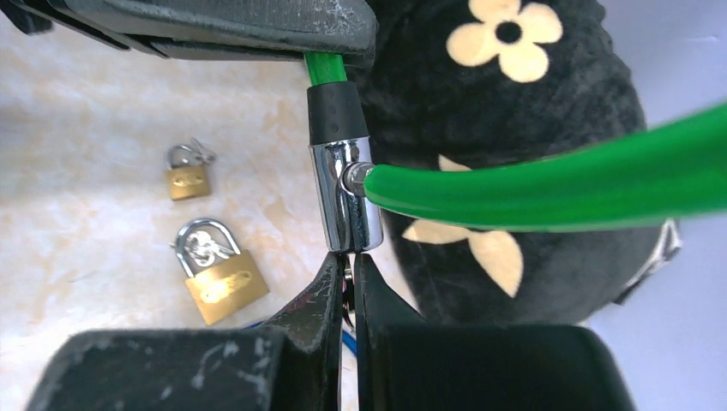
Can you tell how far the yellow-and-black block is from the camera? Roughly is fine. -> Not visible
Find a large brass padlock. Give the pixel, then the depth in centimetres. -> column 219, row 278, 36 centimeters
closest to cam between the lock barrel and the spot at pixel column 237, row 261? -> The lock barrel
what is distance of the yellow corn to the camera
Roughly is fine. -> Not found
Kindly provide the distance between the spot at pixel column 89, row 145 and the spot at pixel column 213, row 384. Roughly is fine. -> Roughly 42 centimeters
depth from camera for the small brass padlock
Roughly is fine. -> Roughly 38 centimeters
